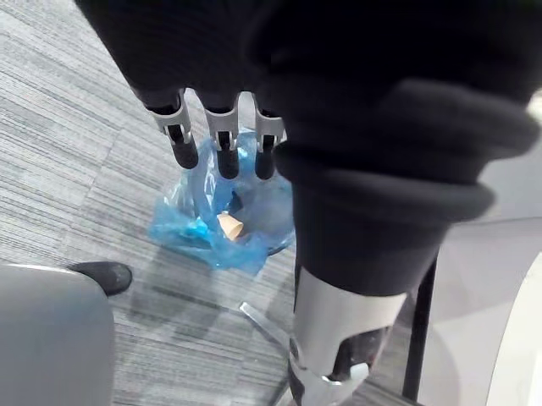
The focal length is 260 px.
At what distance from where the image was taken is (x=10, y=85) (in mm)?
460

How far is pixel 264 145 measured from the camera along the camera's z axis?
0.532 feet

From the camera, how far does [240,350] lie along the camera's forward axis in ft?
1.994

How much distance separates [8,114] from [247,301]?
0.594 meters

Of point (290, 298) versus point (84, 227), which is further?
point (290, 298)

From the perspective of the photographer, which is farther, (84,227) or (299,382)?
(84,227)

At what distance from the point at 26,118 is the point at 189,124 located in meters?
0.525

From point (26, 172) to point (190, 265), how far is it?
33.7 cm

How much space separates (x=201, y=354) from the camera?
56.7cm

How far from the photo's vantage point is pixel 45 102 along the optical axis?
0.482 m

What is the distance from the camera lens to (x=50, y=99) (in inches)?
19.12

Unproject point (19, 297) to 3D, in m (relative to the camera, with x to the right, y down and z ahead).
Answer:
(-0.139, 0.046, 0.137)

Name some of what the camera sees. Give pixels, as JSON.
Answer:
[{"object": "pale scrap", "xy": [229, 225]}]

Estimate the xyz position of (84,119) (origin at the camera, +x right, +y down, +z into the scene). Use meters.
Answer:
(-0.381, -0.180, 0.506)

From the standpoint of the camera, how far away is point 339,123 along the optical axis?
0.053 metres

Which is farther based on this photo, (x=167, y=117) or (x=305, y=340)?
(x=167, y=117)

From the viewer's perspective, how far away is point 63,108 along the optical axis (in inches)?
19.43

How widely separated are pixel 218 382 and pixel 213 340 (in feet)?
0.307
